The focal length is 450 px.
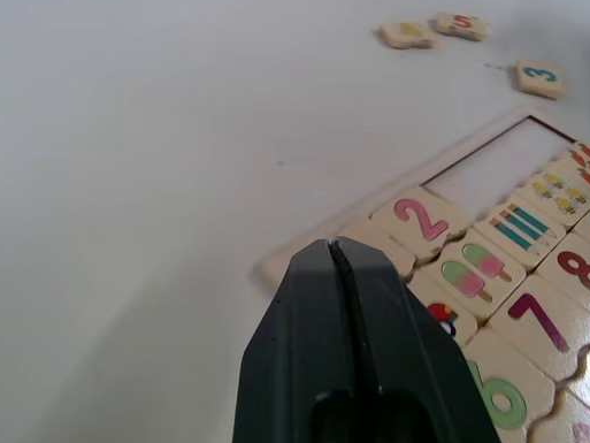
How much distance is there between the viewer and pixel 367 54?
284 mm

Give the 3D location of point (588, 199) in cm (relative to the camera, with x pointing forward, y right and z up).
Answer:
(20.8, 13.5, 1.0)

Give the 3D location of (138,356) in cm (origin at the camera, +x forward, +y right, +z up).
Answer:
(13.3, -4.6, -3.9)

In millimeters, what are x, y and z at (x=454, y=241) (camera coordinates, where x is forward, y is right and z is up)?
(178, 62, -8)

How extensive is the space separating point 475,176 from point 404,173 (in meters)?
0.035

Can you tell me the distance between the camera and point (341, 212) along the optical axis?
186mm

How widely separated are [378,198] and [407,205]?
0.012m

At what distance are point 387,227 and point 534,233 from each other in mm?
63

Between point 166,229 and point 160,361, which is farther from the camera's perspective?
point 166,229

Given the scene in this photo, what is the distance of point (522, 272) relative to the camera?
17.1 centimetres

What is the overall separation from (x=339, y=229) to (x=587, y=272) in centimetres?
9.8

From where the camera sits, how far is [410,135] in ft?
0.762

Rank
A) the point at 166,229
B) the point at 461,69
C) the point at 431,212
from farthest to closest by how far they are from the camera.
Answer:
the point at 461,69, the point at 431,212, the point at 166,229

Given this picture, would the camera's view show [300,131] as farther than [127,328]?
Yes

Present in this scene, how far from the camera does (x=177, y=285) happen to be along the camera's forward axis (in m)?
0.151

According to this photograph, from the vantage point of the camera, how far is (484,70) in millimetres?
295

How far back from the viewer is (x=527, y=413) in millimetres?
134

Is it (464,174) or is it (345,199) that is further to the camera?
(464,174)

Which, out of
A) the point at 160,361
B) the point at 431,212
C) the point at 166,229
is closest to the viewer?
the point at 160,361

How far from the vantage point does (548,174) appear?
0.217 metres

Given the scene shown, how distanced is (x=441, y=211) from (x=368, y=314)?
0.131 metres

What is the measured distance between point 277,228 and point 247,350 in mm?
110

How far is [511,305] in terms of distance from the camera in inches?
6.29
